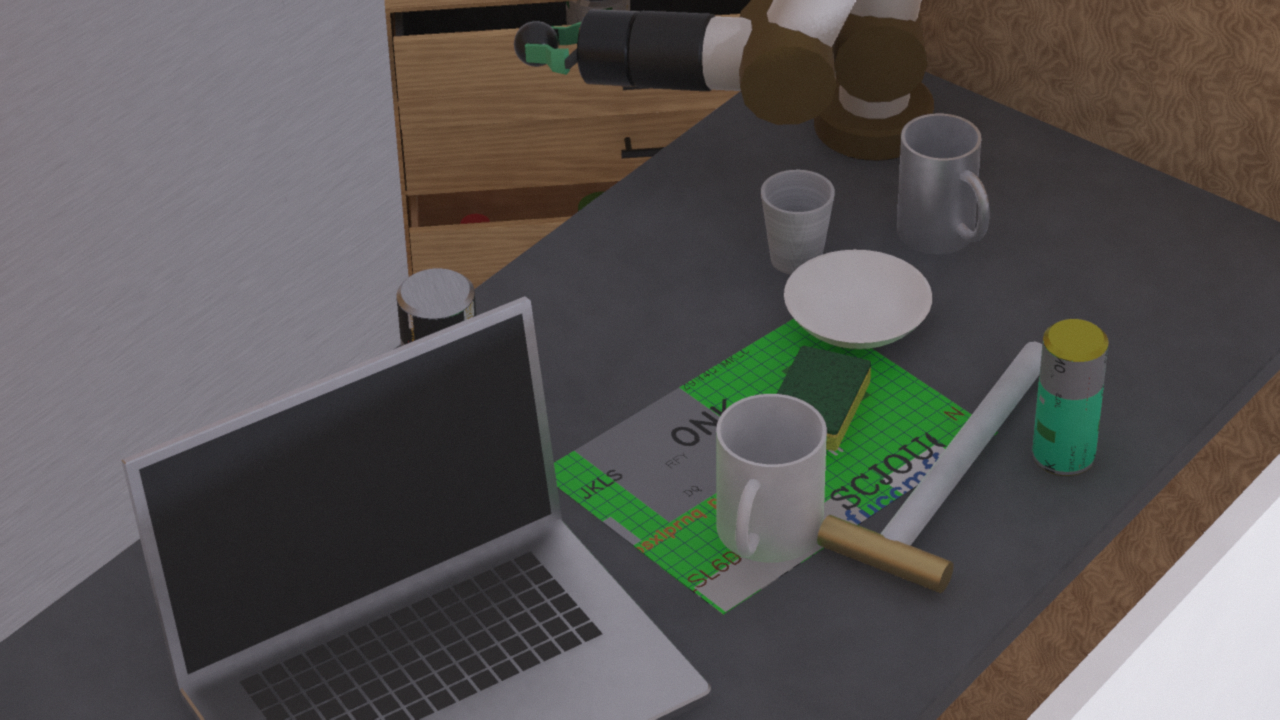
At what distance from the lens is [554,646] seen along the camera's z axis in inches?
89.51

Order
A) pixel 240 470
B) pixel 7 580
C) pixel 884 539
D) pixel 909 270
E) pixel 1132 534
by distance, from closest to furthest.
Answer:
pixel 240 470
pixel 884 539
pixel 909 270
pixel 1132 534
pixel 7 580

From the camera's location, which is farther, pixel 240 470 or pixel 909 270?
pixel 909 270

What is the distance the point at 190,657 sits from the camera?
224.1 centimetres

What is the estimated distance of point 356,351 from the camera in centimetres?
400.6

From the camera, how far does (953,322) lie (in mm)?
2589

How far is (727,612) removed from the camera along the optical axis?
231.7 cm

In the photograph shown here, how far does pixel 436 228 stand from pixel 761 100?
3.222 ft

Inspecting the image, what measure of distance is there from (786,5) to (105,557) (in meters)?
1.46

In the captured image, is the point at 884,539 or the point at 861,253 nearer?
the point at 884,539

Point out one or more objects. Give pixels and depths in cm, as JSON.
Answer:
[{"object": "bowl", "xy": [858, 298], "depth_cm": 260.9}, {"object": "hammer", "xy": [934, 488], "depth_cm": 238.6}]

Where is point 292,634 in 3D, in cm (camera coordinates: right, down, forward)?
(-27.4, 21.6, 228.6)

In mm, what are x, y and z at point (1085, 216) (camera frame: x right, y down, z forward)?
(416, -134, 2704)

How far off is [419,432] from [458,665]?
184 mm

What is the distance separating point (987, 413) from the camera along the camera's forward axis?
2.45 m

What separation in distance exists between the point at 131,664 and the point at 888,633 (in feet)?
1.96

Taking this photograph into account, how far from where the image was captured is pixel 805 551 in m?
2.36

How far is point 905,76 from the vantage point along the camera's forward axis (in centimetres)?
272.0
